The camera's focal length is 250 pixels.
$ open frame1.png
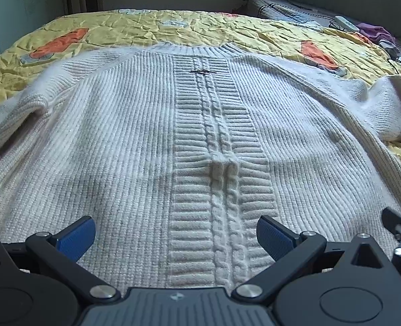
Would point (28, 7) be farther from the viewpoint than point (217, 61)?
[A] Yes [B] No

A

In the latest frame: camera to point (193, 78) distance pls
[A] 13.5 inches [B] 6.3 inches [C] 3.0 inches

A

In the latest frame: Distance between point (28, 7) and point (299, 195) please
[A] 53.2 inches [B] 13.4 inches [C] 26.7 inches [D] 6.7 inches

A

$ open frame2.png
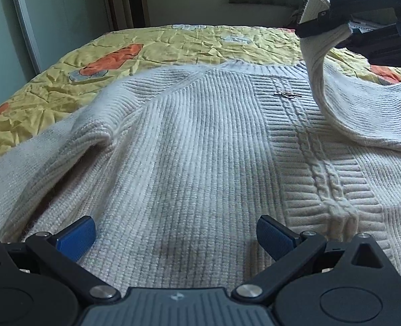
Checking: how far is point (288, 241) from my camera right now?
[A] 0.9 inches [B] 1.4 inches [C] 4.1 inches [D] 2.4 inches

C

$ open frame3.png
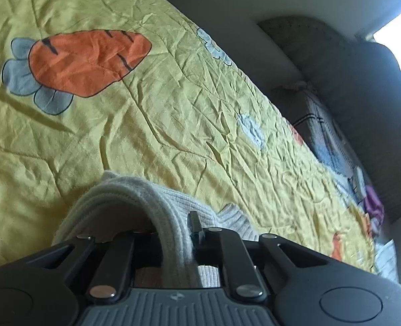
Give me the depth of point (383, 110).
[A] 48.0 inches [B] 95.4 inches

A

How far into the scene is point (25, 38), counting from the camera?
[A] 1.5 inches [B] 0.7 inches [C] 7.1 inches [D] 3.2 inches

C

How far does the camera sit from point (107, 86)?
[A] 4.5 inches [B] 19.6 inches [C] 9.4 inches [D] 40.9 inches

C

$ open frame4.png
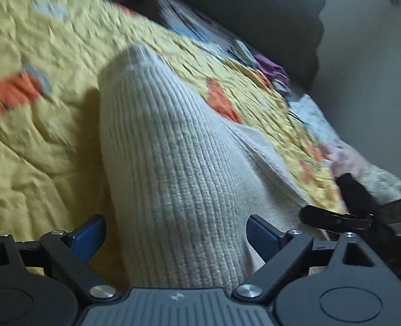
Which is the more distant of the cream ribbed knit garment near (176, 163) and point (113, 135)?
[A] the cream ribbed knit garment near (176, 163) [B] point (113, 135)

B

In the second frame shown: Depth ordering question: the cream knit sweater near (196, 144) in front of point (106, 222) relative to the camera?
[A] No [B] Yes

A

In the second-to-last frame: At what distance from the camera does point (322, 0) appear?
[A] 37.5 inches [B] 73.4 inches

A

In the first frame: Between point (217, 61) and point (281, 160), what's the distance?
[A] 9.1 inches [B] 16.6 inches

A

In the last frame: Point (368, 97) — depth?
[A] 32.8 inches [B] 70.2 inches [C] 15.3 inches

B

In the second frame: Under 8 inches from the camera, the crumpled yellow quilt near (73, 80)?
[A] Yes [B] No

B

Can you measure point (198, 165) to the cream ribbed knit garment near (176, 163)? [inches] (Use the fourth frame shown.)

0.5 inches

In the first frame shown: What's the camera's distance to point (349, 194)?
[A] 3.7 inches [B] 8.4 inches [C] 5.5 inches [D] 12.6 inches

B

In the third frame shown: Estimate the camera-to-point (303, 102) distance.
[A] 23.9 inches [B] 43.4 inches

B

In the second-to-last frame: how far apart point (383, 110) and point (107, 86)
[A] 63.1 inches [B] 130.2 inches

A

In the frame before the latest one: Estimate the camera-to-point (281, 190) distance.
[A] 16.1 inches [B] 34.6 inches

A

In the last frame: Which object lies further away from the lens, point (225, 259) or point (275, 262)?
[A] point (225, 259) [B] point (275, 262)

A

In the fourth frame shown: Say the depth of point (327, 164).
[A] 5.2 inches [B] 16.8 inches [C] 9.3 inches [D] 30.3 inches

D

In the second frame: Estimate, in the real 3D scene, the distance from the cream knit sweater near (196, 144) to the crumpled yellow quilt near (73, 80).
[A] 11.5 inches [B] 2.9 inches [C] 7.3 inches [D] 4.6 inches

A

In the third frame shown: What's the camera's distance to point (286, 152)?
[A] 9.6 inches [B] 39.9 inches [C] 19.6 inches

C

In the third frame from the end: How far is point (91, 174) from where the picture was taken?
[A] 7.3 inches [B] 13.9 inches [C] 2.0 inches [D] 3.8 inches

A

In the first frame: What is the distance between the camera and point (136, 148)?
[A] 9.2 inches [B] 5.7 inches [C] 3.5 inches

A

